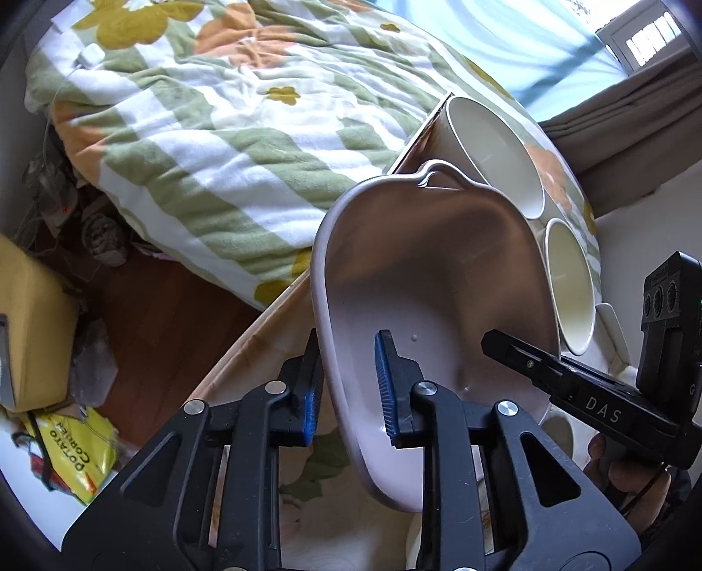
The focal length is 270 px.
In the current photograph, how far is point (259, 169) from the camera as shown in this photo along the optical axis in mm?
343

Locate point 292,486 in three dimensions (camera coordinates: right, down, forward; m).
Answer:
(-0.033, 0.120, 0.111)

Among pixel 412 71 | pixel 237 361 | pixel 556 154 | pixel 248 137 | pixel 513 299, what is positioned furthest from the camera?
pixel 556 154

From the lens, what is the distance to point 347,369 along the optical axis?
0.441 ft

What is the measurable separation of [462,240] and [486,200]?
0.098 feet

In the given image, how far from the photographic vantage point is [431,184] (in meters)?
0.13

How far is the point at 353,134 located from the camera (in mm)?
422

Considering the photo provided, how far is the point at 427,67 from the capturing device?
1.992ft

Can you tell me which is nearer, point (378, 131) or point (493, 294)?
point (493, 294)

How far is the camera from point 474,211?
0.472ft

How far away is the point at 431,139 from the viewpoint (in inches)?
6.43

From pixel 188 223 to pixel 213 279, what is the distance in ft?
0.34

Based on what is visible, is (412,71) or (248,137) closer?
(248,137)

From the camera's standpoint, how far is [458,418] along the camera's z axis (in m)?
0.06

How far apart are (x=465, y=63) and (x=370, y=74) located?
485 mm

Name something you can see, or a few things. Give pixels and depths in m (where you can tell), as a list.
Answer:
- flowered quilt (211, 101): 0.354 m
- yellow snack bag (75, 457)
- mauve square bowl (439, 281): 0.167 m
- white bowl (492, 154): 0.203 m
- cream bowl (571, 286): 0.204 m

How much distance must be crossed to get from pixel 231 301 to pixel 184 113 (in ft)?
1.94

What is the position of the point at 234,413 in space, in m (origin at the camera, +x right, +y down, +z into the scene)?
(-0.036, 0.044, 0.069)
